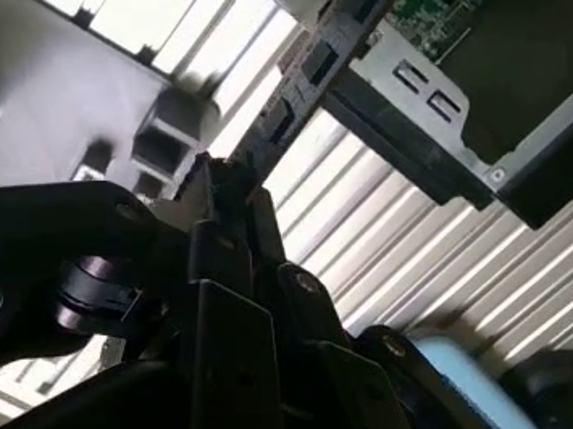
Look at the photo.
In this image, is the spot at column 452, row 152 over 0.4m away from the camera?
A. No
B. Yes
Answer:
A
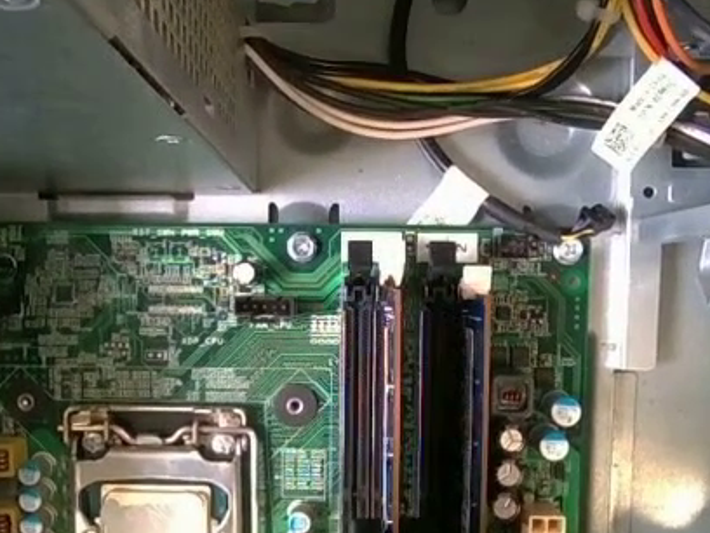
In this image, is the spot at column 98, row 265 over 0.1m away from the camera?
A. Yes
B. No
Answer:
A
